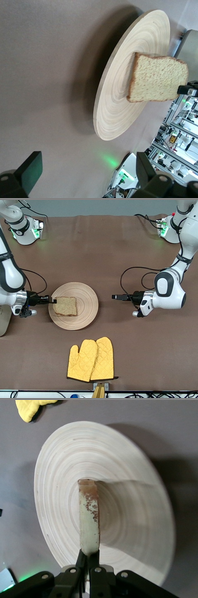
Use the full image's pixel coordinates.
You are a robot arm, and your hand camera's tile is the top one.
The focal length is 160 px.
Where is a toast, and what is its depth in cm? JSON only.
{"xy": [158, 78], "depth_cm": 39.2}
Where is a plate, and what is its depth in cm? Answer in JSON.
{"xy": [123, 103], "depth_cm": 42.0}
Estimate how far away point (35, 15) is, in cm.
16.7
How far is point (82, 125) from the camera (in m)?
0.34
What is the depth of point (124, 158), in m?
0.83
